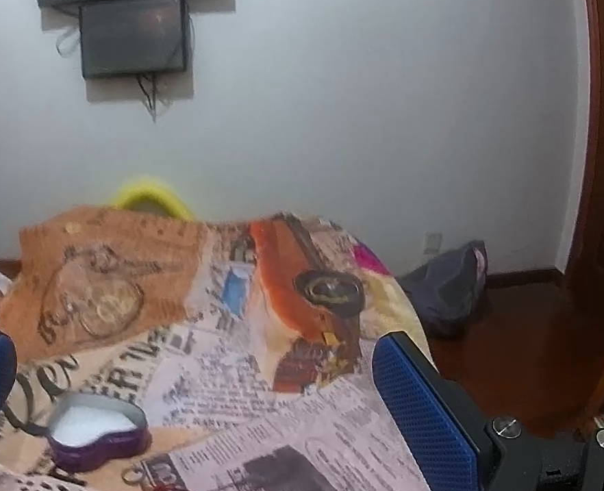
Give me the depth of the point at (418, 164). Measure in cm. It's 170.5 cm away.
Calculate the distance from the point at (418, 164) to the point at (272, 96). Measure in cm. Somewhere around 66.4 cm.
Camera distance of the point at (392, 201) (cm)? About 174.8 cm.
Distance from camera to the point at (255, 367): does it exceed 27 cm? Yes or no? Yes.
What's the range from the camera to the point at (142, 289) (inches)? I'd estimate 29.1 in.
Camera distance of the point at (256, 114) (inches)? Somewhere near 60.0 in.
